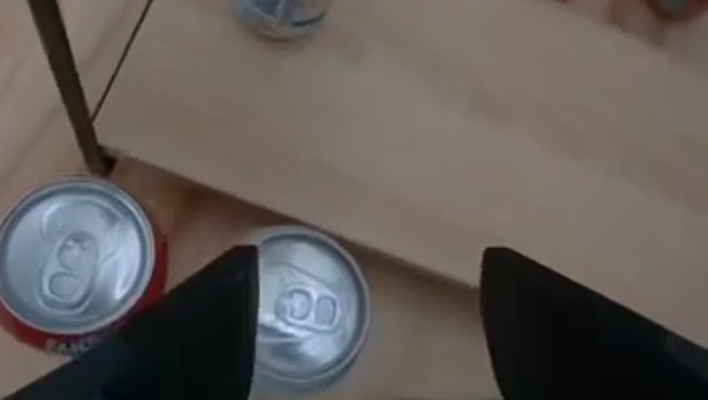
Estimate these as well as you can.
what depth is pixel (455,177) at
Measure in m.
0.366 meters
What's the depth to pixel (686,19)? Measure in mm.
516 millimeters
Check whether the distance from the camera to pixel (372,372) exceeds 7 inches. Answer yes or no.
yes
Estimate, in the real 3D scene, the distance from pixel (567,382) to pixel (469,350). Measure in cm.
31.3 centimeters
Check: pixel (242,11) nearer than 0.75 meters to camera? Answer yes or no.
yes
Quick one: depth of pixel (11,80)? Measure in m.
0.349 meters
